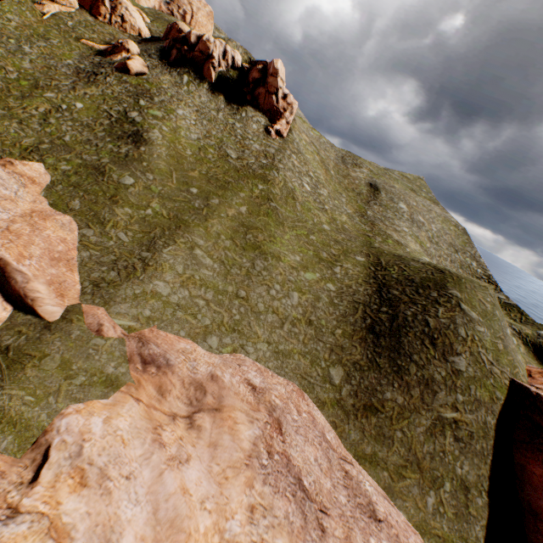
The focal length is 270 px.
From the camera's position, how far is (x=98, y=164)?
2784 cm

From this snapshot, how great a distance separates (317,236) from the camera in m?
33.9

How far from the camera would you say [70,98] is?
3284 cm

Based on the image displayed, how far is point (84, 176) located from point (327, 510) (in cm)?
3277

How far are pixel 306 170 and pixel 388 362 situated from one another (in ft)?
106

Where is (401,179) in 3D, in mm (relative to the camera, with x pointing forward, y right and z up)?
(77438, 37146, 26256)

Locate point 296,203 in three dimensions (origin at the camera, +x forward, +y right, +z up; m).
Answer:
(36.72, 3.39, 9.24)

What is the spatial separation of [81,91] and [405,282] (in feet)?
149

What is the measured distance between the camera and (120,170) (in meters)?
28.0

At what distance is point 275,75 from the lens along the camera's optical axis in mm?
43812

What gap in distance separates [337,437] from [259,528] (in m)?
8.03

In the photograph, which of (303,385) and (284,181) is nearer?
(303,385)

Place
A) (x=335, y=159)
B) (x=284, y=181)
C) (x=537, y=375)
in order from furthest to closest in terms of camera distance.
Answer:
(x=335, y=159) → (x=284, y=181) → (x=537, y=375)

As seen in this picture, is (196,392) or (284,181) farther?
(284,181)

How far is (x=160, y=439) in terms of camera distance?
14359mm

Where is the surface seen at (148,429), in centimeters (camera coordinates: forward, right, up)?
(1455, -657, -848)

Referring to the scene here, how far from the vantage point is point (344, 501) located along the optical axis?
15.3 m

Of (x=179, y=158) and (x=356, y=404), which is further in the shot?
(x=179, y=158)

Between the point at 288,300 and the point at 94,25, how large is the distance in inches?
2346

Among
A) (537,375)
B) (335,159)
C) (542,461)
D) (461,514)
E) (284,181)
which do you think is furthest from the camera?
(335,159)

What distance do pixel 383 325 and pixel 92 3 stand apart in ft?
235

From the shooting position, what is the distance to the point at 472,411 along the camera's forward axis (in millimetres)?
21734

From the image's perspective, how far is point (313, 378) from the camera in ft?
69.8
